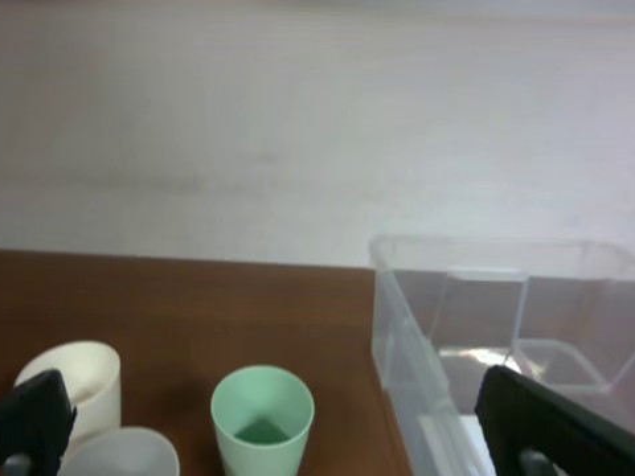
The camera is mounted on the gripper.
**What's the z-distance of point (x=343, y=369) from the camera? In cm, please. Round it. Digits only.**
48

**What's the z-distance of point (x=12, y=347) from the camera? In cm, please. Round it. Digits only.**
46

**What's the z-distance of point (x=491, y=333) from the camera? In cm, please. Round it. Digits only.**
52

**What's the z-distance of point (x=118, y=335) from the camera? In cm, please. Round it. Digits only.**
49

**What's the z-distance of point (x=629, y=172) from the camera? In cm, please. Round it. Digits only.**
64

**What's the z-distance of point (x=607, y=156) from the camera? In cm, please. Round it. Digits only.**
63

